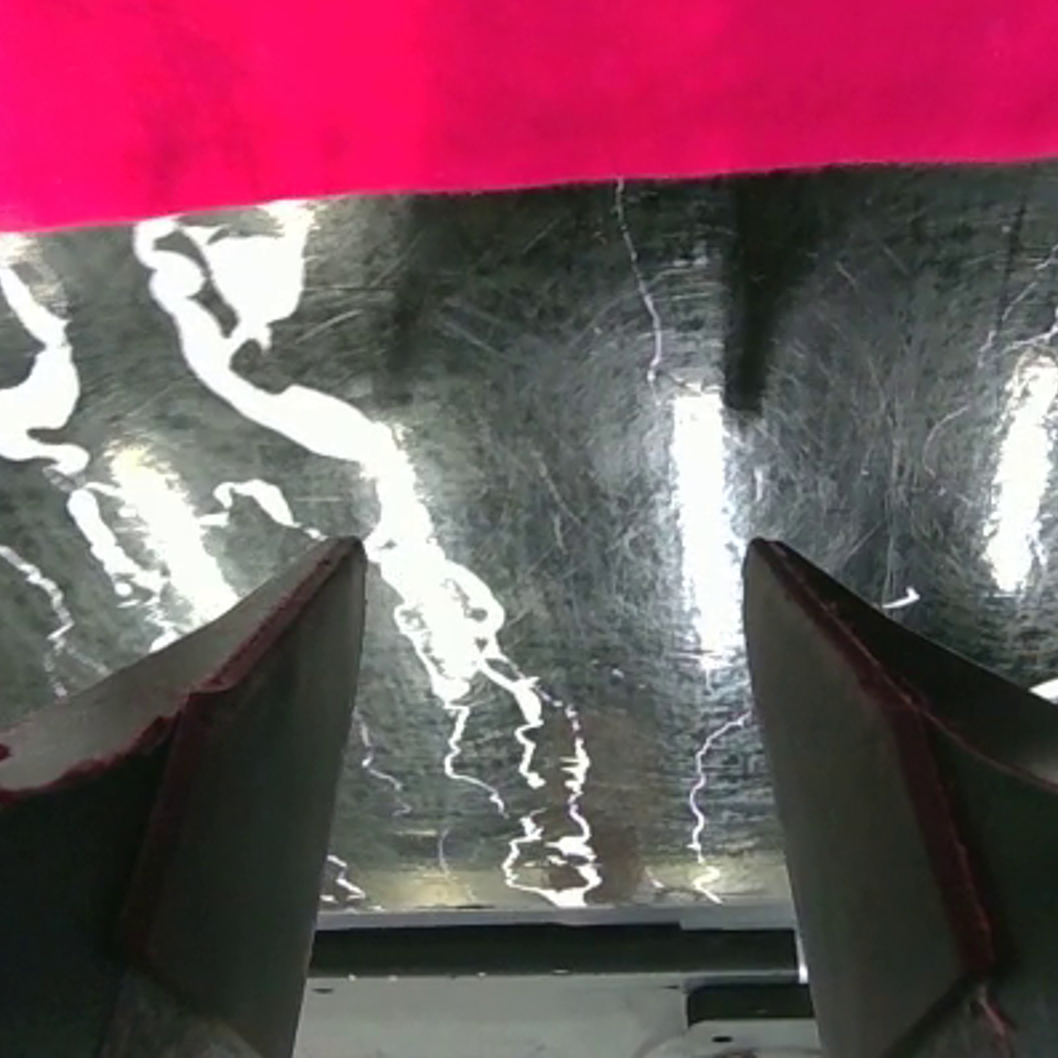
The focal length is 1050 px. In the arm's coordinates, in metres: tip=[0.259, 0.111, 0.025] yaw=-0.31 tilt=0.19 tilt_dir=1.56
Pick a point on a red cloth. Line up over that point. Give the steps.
Red cloth: pixel (3, 3)
Spot straight below the gripper: (557, 479)
Error right in the image ≈ -0.060 m
Error up in the image ≈ 0.073 m
Image right, in the arm's axes = (cos(yaw), sin(yaw)) = (cos(-0.31), sin(-0.31)) = (0.952, -0.305)
Image up, in the arm's axes = (-sin(yaw), cos(yaw)) = (0.305, 0.952)
Move = error right · image right + error up · image up = -0.060 · (0.952, -0.305) + 0.073 · (0.305, 0.952) = (-0.035, 0.088) m
Goal = tip + move = (0.259, 0.111) + (-0.035, 0.088) = (0.224, 0.199) m
Length of the move = √((-0.035)² + 0.088²) = 0.095 m
Lined up to begin with (within 0.02 m)? 0.095 ≥ 0.02, so no
